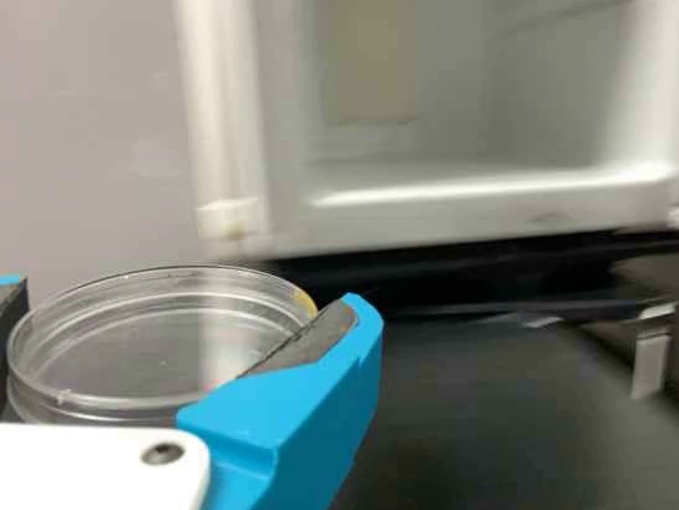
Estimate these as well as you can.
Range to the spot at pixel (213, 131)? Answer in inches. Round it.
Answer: 13 inches
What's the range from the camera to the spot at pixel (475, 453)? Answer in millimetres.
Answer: 228 millimetres
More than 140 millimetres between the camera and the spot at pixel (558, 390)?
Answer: yes
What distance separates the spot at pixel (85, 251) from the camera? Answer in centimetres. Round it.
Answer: 35 centimetres
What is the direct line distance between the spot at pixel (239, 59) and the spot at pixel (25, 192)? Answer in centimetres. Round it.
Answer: 15 centimetres
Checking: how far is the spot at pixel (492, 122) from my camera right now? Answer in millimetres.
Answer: 605 millimetres
